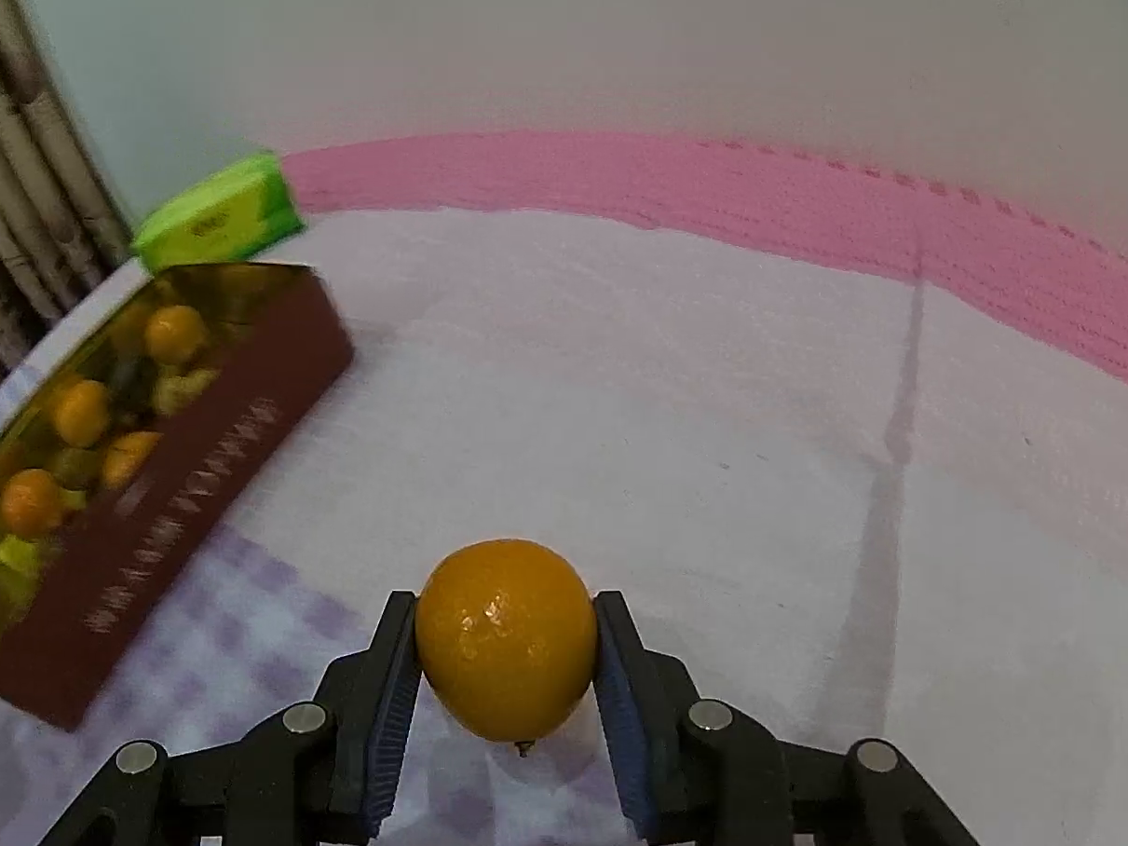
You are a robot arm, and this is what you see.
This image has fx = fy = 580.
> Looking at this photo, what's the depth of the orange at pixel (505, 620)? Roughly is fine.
10 centimetres
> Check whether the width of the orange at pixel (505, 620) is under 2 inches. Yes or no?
Yes
